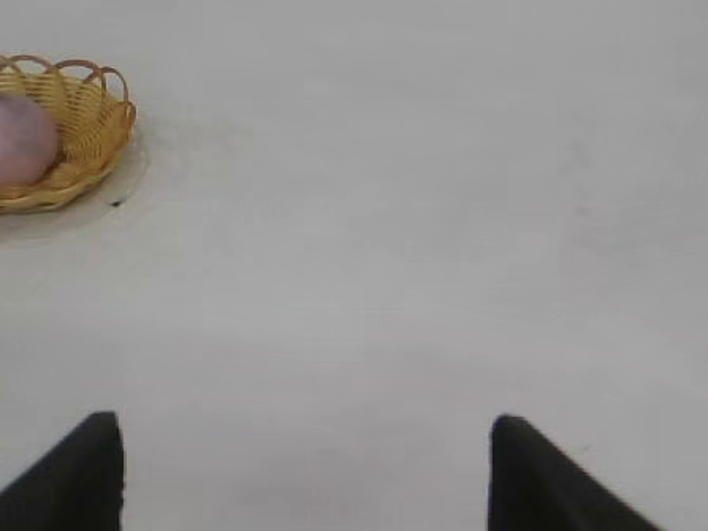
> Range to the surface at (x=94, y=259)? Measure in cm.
About 43.9 centimetres from the camera.
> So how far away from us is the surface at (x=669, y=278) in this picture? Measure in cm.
Maybe 43.0 centimetres.
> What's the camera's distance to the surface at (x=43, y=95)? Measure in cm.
Looks like 50.6 centimetres.
